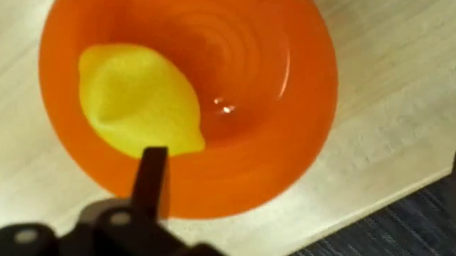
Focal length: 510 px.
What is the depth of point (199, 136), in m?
0.224
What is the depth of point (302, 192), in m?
0.265
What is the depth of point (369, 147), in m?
0.251
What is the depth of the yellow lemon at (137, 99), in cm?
20.9
